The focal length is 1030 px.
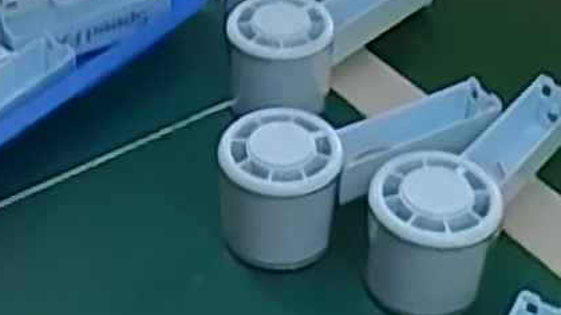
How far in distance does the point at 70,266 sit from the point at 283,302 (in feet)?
0.356

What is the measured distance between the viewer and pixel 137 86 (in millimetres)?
585

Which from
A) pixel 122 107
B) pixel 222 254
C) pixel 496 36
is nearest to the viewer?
pixel 222 254

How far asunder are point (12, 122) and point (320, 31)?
17.0 centimetres

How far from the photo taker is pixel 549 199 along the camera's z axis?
0.519 meters

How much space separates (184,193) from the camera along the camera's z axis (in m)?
0.543

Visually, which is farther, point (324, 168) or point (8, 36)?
point (8, 36)

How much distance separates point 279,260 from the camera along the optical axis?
0.493 m

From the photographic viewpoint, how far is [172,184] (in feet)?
1.803

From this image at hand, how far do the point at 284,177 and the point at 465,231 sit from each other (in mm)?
81

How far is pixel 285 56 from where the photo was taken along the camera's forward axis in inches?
21.25

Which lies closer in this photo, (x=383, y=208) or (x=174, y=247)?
(x=383, y=208)

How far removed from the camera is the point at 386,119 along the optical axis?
0.515 meters

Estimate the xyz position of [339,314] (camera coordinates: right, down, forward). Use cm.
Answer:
(2.8, 7.4, 49.5)

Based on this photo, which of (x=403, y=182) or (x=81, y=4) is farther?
(x=81, y=4)

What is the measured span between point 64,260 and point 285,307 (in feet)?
0.375

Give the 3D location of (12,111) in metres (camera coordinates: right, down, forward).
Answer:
(-0.143, -0.024, 0.538)

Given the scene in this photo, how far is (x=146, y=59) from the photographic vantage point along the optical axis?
1.955 ft

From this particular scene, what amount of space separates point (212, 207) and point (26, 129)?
10.9 cm

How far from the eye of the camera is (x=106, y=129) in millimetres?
560

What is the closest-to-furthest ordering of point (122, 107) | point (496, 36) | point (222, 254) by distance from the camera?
point (222, 254)
point (122, 107)
point (496, 36)

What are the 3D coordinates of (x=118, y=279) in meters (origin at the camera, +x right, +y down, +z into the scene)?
(-0.080, 0.061, 0.508)

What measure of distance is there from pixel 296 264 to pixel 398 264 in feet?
0.187
